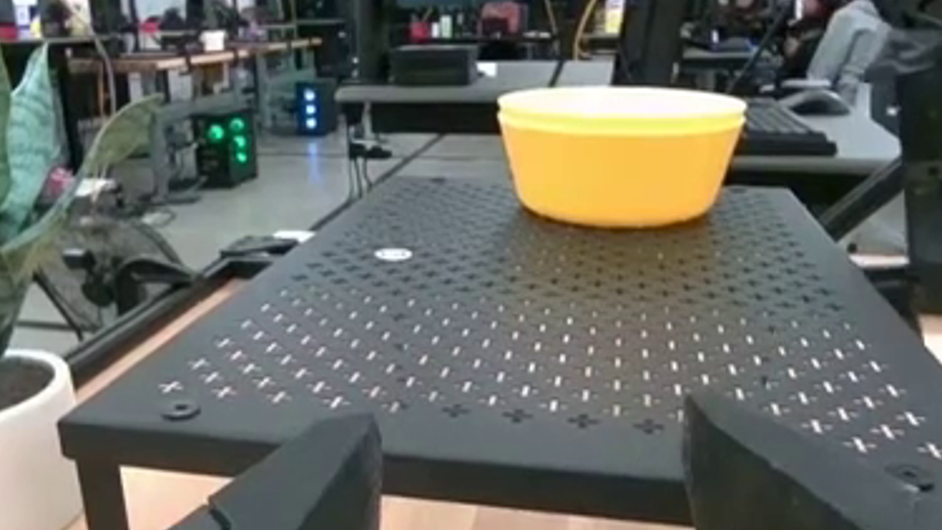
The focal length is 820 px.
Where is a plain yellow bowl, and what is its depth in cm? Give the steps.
Pixel: (619, 149)
Edge pixels: (511, 158), (729, 158)
Size in pixels = 729 - 511 = 218 px
Actual size ≈ 10.3 cm
Distance = focal length · actual size / size in pixels = 820 · 10.3 / 218 = 38.7 cm
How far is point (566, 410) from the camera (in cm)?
20.6
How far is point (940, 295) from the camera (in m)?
0.433
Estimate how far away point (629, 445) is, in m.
0.188
